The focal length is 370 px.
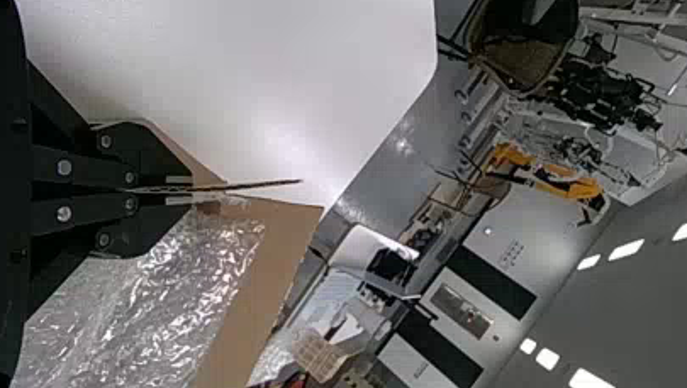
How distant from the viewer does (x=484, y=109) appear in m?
4.092

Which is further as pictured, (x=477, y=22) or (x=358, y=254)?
(x=477, y=22)

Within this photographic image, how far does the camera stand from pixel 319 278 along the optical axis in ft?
3.637

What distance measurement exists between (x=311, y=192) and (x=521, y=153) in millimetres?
6353

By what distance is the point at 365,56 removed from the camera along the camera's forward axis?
465 mm

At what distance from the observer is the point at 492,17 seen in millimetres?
1694

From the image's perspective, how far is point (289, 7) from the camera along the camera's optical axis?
1.106ft

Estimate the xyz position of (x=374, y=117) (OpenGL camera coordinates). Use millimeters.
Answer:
(47, 117, -563)

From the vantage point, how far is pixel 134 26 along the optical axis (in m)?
0.252

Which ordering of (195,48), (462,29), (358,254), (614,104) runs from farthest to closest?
(614,104)
(462,29)
(358,254)
(195,48)

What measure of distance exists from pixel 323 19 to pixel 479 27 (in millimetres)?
1555

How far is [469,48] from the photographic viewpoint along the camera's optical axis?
1.656 m

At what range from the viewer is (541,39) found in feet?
5.312

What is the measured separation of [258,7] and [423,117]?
286.8 centimetres

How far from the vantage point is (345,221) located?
3.002 meters

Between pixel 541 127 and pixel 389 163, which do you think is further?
pixel 541 127

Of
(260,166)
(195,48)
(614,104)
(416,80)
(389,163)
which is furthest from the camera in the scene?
(389,163)

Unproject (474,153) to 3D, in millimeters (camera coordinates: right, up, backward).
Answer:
(1736, 544, -4893)

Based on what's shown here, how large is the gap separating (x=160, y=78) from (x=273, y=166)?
0.187 meters

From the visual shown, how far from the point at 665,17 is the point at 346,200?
2526mm

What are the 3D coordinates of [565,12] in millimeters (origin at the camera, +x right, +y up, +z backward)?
(952, 780, -1560)

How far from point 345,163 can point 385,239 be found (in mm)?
890

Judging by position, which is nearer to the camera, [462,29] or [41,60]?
[41,60]
